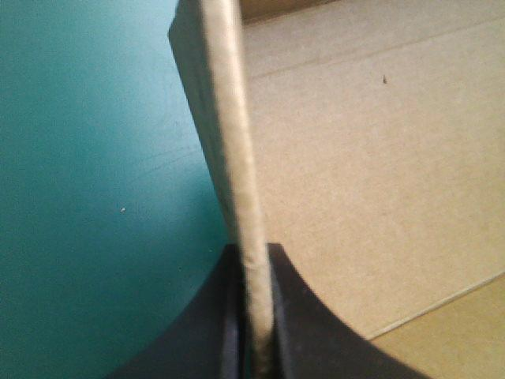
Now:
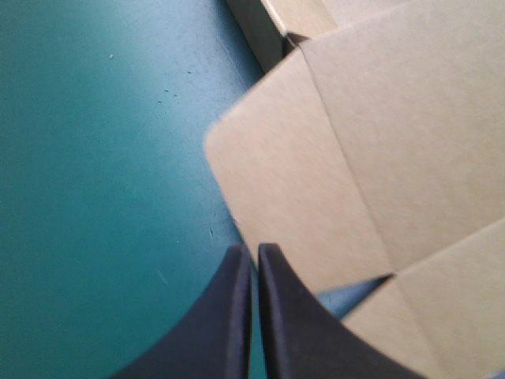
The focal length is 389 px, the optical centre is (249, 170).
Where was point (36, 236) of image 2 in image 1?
out of view
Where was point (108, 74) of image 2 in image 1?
[119, 236]
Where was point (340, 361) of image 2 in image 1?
on the gripper
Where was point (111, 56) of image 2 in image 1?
[126, 211]
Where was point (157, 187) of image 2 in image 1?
out of view
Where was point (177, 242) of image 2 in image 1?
out of view
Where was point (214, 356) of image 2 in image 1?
on the gripper
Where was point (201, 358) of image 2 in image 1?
on the gripper
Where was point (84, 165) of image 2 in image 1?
[73, 352]
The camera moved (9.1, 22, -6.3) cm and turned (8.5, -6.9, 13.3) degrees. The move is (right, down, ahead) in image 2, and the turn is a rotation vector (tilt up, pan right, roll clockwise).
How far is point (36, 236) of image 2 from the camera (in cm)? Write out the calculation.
Same point in image 1: out of view, so can't triangulate
Depth ~ 34.4 cm
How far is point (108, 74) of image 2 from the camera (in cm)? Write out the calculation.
Same point in image 1: (119, 236)
Lens distortion: small
Corrected for the turn = (119, 236) rotated by (-8.5, 6.9, -13.3) degrees = (190, 318)
Shift in y = 318 - 74 = 244 px
Pixels from centre = 318 - 170 = 148 px
Depth = (focal length * move down - pixels from centre * move ahead) / shift = (389 * 22 - 148 * (-6.3)) / 244 = (8558 - (-932.4)) / 244 = 9490.4 / 244 = 38.9 cm
